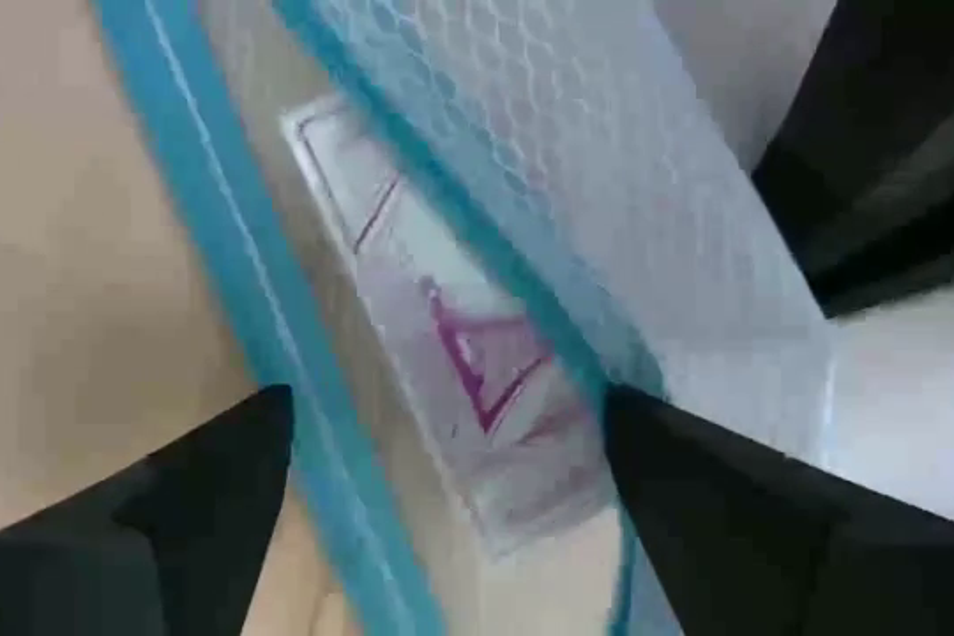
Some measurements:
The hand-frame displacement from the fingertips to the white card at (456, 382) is 0.1 centimetres to the left, 0.0 centimetres up and 1.4 centimetres forward.
